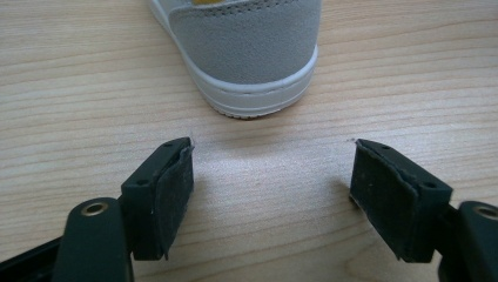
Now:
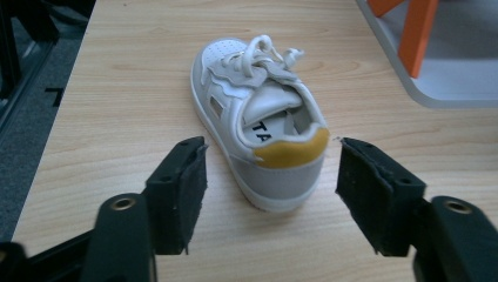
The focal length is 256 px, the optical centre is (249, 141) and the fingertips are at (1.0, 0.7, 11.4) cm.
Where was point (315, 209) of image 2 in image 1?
[315, 114]
